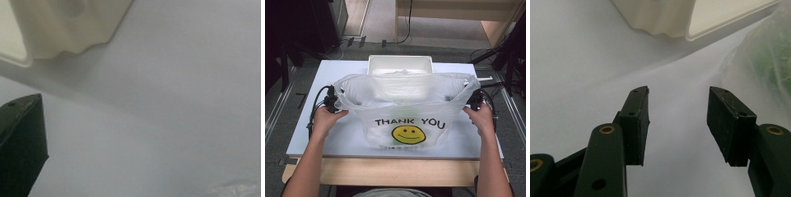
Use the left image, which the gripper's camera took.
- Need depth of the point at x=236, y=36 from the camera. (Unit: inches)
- 7.6in
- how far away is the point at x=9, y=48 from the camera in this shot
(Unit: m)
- 0.226m
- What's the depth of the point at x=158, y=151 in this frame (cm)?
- 16.9cm
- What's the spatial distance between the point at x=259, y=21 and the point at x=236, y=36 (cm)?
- 1.9cm
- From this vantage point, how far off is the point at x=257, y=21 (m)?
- 0.194m
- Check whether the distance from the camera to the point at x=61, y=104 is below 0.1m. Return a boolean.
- false
